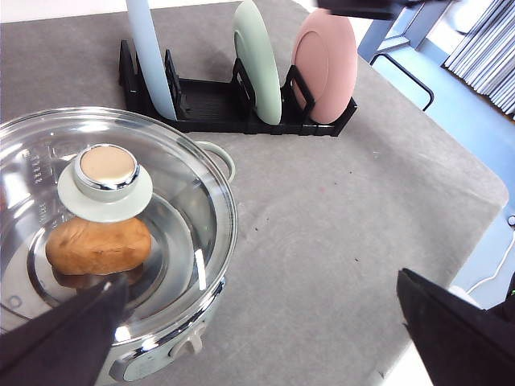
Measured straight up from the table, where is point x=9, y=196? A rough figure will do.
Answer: about 0.10 metres
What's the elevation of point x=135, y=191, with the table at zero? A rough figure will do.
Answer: about 0.18 metres
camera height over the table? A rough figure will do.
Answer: about 0.43 metres
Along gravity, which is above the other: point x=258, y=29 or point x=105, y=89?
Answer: point x=258, y=29
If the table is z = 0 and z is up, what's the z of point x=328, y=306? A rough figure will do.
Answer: about 0.00 metres
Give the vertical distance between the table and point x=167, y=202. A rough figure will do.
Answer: about 0.05 metres
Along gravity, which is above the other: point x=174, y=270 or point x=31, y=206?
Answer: point x=31, y=206
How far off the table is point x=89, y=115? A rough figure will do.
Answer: about 0.14 metres
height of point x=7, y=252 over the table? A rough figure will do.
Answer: about 0.05 metres
